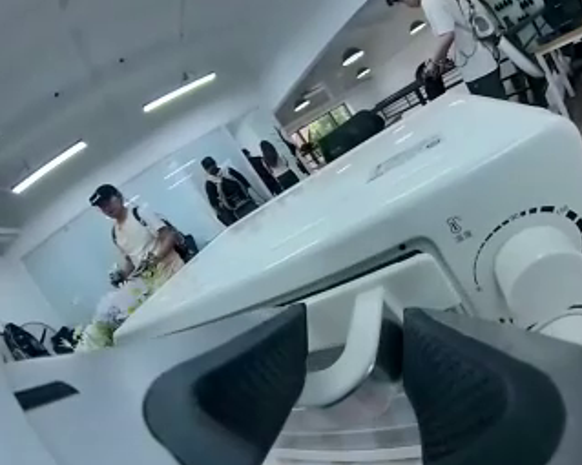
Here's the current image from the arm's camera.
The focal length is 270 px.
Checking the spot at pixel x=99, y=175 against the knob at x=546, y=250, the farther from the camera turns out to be the spot at pixel x=99, y=175.
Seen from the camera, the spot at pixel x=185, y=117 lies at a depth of 16.7 feet.
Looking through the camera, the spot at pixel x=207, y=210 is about 16.6 feet away.
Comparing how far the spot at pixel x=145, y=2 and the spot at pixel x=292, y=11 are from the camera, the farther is the spot at pixel x=292, y=11.
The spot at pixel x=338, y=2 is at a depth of 9.5 feet.
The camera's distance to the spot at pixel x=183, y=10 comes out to 11.0 feet.
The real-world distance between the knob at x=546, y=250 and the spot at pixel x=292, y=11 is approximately 15.6 feet.
